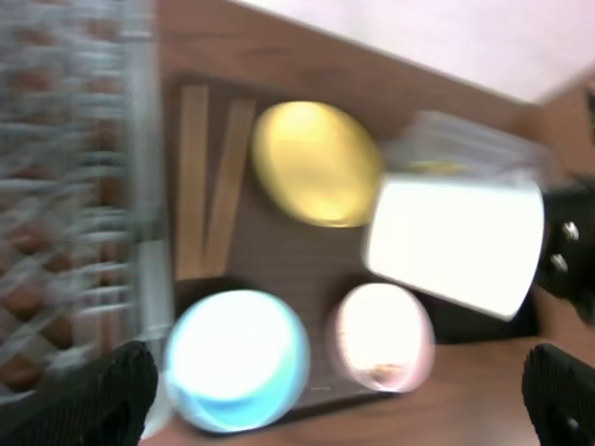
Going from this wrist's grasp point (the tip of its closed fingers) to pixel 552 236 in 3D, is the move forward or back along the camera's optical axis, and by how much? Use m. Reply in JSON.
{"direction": "forward", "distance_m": 0.130}

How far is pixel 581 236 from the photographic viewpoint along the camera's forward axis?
0.212 metres

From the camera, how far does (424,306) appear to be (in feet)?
1.812

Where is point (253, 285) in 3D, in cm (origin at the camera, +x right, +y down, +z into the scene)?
(-4.7, 6.8, 44.5)

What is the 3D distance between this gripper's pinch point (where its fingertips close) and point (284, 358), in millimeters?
318

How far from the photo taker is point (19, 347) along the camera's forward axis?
325 mm

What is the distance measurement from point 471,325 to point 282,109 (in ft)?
1.374

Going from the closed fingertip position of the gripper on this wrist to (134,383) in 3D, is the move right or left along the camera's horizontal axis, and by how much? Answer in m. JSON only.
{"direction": "left", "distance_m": 0.045}

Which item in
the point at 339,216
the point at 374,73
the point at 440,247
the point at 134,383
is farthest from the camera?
the point at 374,73

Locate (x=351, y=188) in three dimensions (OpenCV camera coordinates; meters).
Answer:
(0.077, -0.048, 0.564)

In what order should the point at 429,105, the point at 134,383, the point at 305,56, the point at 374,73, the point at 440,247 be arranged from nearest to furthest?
the point at 134,383, the point at 440,247, the point at 305,56, the point at 374,73, the point at 429,105

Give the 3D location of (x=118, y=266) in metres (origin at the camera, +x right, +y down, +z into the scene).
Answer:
(-0.159, 0.039, 0.374)

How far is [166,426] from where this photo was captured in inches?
14.23

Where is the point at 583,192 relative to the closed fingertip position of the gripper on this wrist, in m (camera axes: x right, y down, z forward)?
(0.162, -0.052, 0.128)

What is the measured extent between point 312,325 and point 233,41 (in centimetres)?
39.5

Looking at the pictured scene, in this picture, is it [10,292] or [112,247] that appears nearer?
[10,292]

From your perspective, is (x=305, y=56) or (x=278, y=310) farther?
(x=305, y=56)

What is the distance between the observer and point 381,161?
617 mm

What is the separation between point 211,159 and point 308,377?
0.268 meters

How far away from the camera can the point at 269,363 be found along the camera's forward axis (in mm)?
404

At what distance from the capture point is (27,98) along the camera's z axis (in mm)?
391

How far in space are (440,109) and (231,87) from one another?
0.437 m

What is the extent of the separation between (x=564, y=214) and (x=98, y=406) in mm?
241

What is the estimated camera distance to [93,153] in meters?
0.404

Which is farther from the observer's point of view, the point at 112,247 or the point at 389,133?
the point at 389,133

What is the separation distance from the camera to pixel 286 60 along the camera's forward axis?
0.603 m

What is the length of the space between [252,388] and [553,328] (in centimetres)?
58.1
